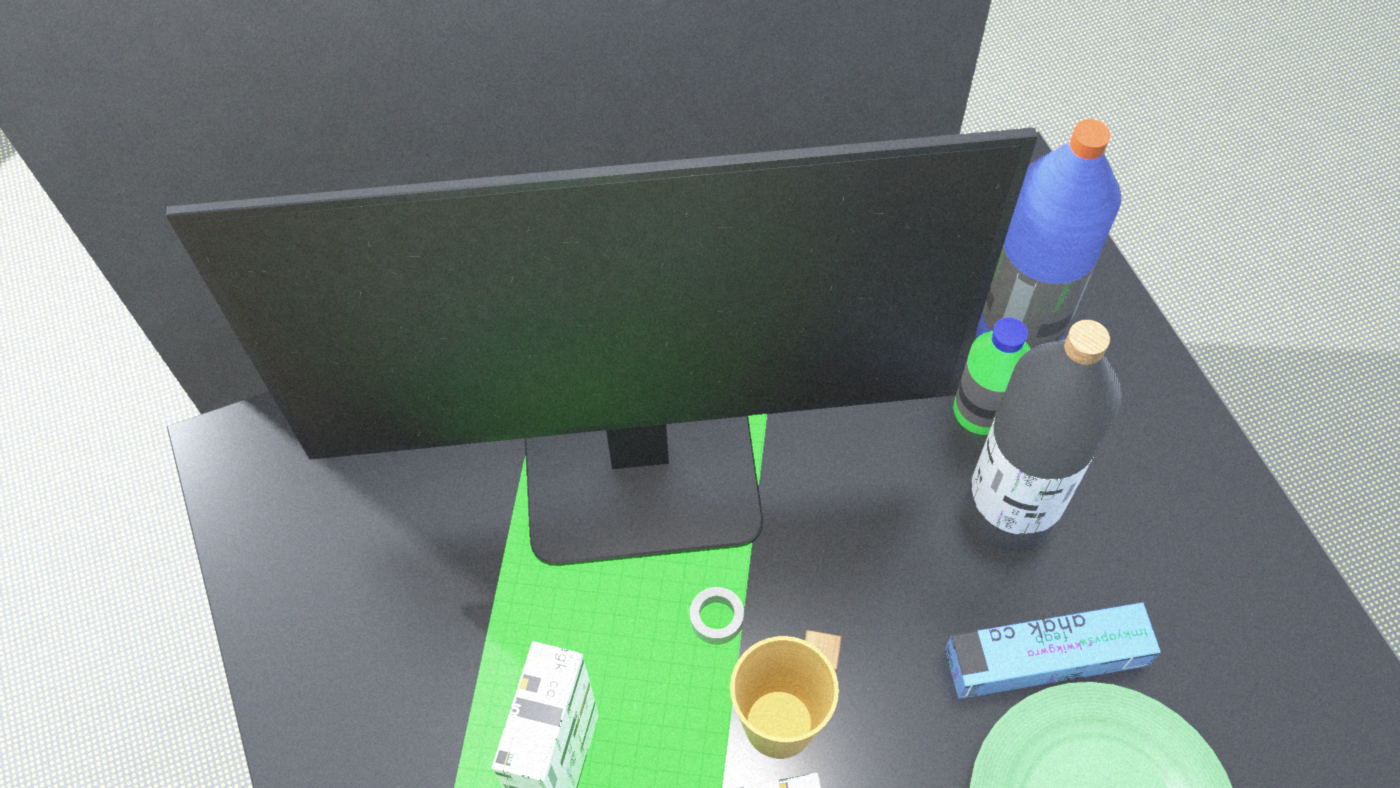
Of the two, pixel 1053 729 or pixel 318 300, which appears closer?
pixel 318 300

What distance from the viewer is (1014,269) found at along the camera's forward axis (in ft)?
4.071

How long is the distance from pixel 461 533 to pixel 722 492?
25.0 cm

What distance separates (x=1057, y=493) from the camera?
115.9 centimetres

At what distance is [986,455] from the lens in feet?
3.888

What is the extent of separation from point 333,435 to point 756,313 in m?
0.385

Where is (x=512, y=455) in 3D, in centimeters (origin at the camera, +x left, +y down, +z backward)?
(18.3, 6.0, -132.2)

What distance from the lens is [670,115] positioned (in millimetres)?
1487

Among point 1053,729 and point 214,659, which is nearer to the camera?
point 1053,729

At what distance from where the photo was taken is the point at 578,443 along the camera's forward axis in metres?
1.313

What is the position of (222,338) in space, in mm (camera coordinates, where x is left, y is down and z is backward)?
(532, -62, -1508)

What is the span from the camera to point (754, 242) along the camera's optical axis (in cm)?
98.1

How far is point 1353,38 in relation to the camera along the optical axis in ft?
8.149

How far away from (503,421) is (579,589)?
184 millimetres

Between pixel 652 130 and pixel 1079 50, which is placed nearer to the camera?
pixel 652 130

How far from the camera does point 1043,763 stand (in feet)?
3.828

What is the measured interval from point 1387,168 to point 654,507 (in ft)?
5.564
